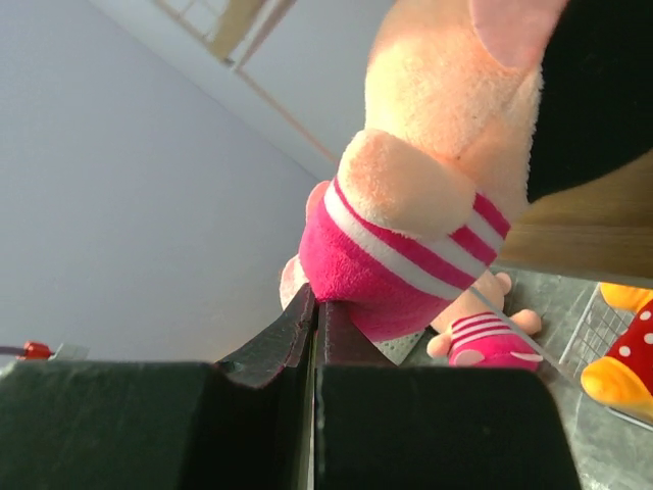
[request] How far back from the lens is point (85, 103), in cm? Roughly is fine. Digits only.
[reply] 72
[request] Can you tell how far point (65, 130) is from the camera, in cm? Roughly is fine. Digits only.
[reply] 71
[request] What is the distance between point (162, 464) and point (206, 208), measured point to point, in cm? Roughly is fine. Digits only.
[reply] 83
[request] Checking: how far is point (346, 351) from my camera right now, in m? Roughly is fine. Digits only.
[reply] 0.08
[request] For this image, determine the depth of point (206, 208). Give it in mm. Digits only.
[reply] 818
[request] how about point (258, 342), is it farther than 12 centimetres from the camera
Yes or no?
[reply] no
